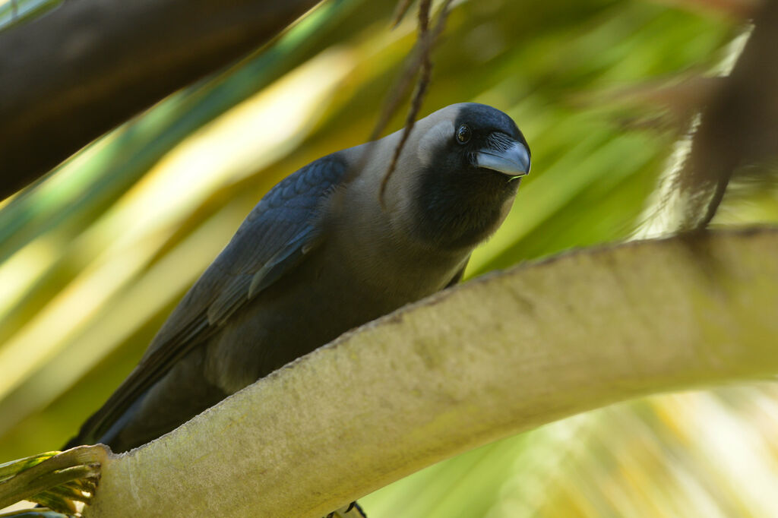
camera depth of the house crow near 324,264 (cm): 69
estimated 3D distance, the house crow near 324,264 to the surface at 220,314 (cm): 7
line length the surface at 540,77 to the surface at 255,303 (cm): 22
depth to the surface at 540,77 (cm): 71
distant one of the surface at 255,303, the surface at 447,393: surface at 255,303
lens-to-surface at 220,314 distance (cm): 70
